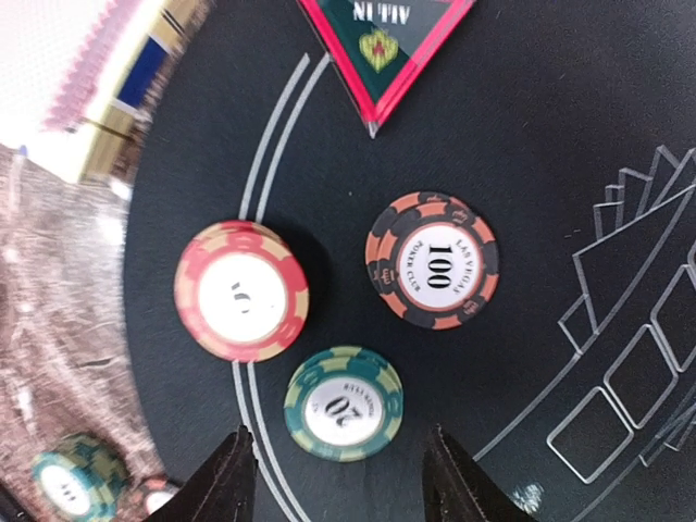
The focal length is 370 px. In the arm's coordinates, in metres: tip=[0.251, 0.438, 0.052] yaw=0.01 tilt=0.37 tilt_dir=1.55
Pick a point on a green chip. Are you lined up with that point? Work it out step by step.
Green chip: pixel (359, 352)
Going straight down, the gripper lands at: (338, 412)
Offset right in the image ≈ 0.007 m
Offset up in the image ≈ 0.020 m
Image right, in the arm's axes = (cos(yaw), sin(yaw)) = (cos(0.01), sin(0.01)) = (1.000, 0.010)
Image up, in the arm's axes = (-sin(yaw), cos(yaw)) = (-0.010, 1.000)
Move = offset right × image right + offset up × image up = 0.007 × (1.000, 0.010) + 0.020 × (-0.010, 1.000) = (0.007, 0.020) m
New position = tip + move = (0.251, 0.438) + (0.007, 0.020) = (0.258, 0.458) m
Length of the move = √(0.007² + 0.020²) = 0.021 m
Lined up (within 0.02 m)? 0.021 ≥ 0.02, so no
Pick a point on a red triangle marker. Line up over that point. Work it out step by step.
Red triangle marker: pixel (381, 44)
Going straight down, the gripper lands at: (338, 412)
Offset right in the image ≈ 0.015 m
Offset up in the image ≈ 0.122 m
Image right, in the arm's axes = (cos(yaw), sin(yaw)) = (cos(0.01), sin(0.01)) = (1.000, 0.010)
Image up, in the arm's axes = (-sin(yaw), cos(yaw)) = (-0.010, 1.000)
Move = offset right × image right + offset up × image up = 0.015 × (1.000, 0.010) + 0.122 × (-0.010, 1.000) = (0.014, 0.122) m
New position = tip + move = (0.251, 0.438) + (0.014, 0.122) = (0.265, 0.560) m
Length of the move = √(0.014² + 0.122²) = 0.123 m
Lined up to begin with (within 0.02 m)? 0.123 ≥ 0.02, so no
